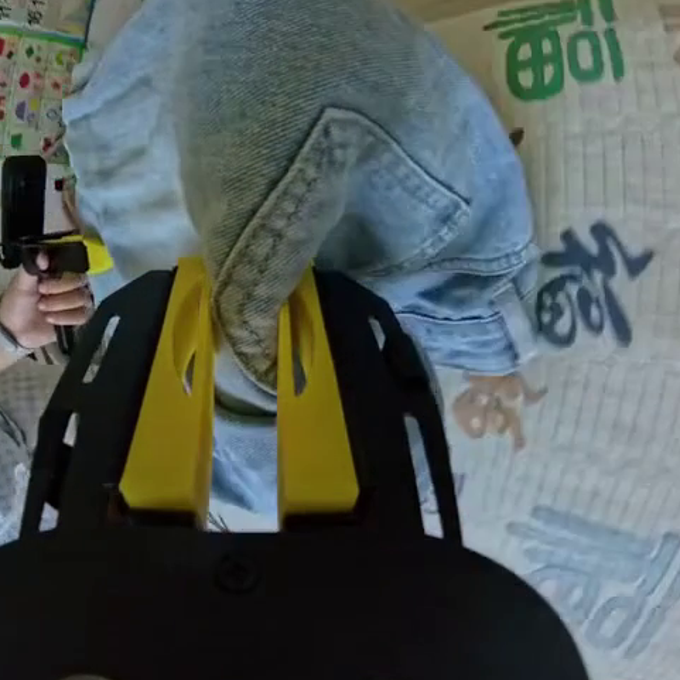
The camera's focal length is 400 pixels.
<question>Which of the point at (53,112) or the point at (331,600) is the shorter distance from the camera?</question>
<answer>the point at (331,600)</answer>
<question>Compute the depth of the point at (44,557) in camera coordinates. Give it in centimetres. Roughly is fine.</question>
<answer>4 cm</answer>
<question>Estimate the distance between the camera and the point at (40,566). Give it in centimetres. Roughly is fine.</question>
<answer>4 cm</answer>
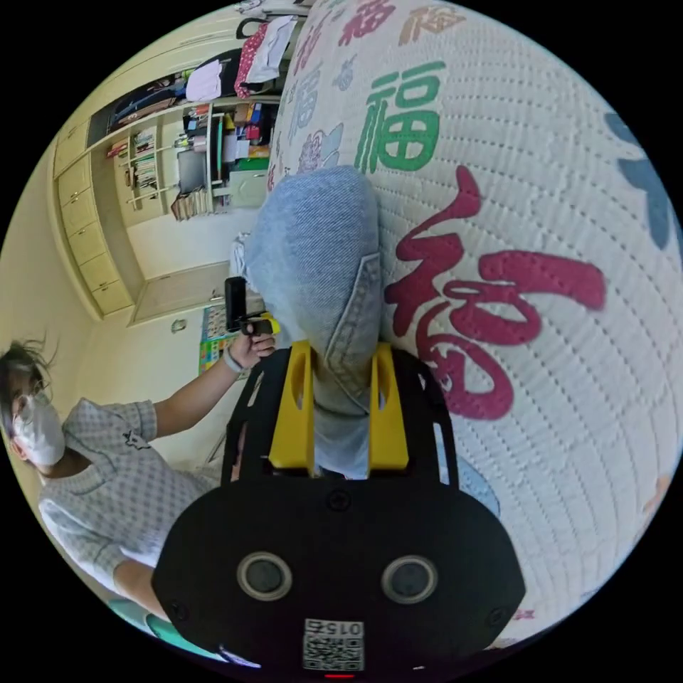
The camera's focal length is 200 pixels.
<question>Compute the depth of the point at (441,237) in camera coordinates. Give it in centimetres. Roughly is fine.</question>
<answer>11 cm</answer>
<question>Estimate the distance between the camera and the point at (297,516). Give it in centimetres. Roughly is fine.</question>
<answer>4 cm</answer>
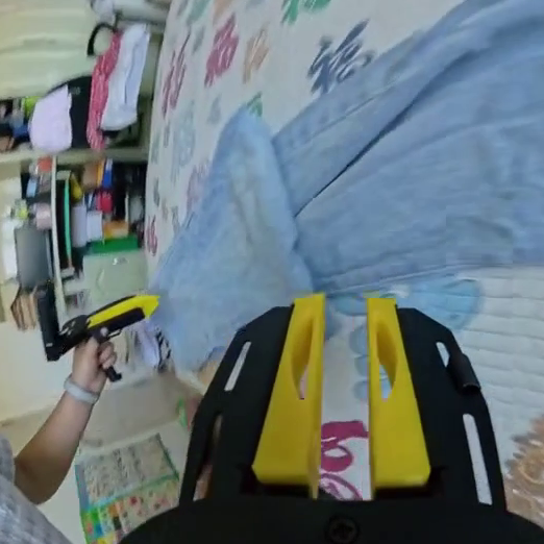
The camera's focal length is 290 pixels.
<question>Compute the depth of the point at (288,509) in camera coordinates. Give it in centimetres. Roughly is fine.</question>
<answer>5 cm</answer>
<question>Estimate the distance between the camera and the point at (267,130). Give it in centimetres. Roughly is fine.</question>
<answer>43 cm</answer>
